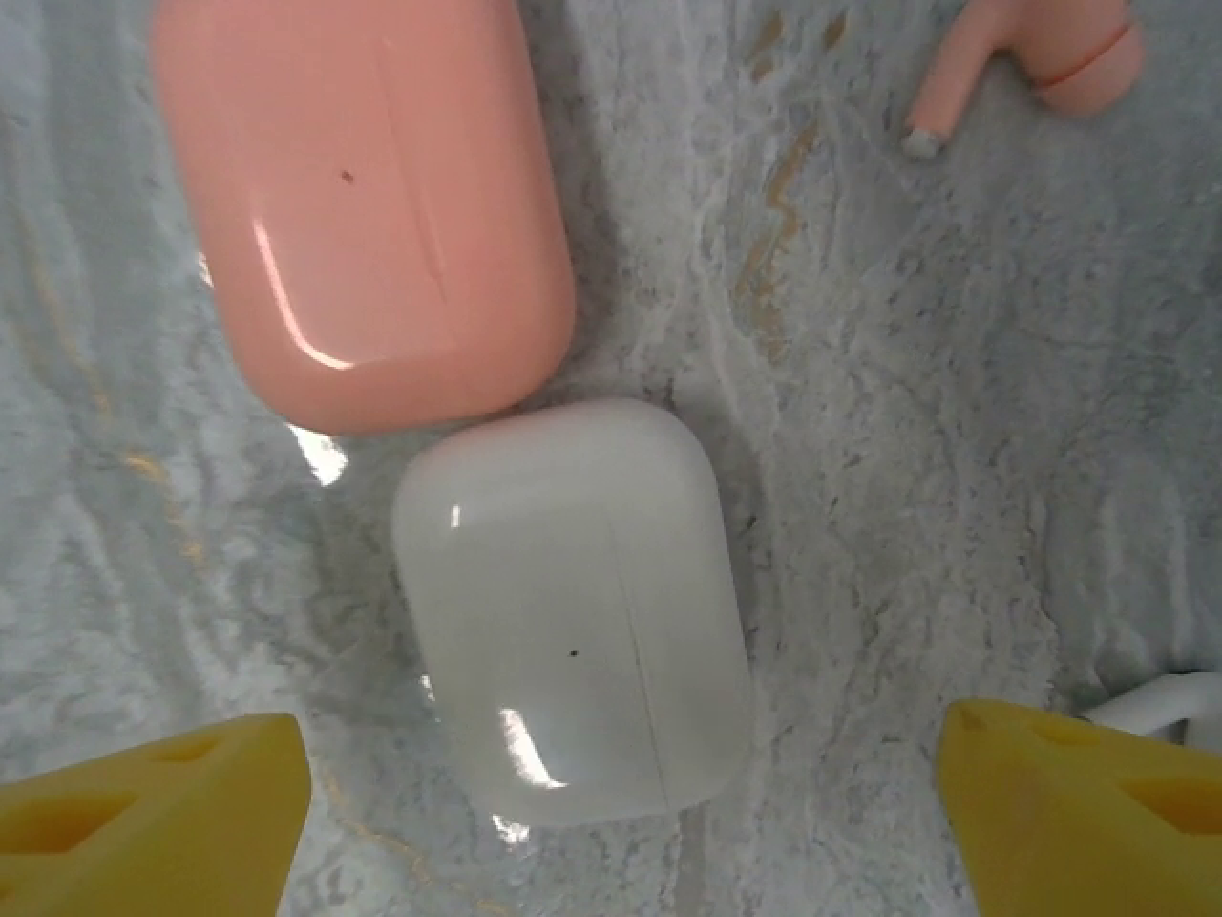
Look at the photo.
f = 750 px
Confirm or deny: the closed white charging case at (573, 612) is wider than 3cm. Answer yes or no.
Yes.
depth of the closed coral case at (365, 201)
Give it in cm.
9cm.
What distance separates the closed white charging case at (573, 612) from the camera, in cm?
10cm.
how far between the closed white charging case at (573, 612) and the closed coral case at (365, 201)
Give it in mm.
56mm.
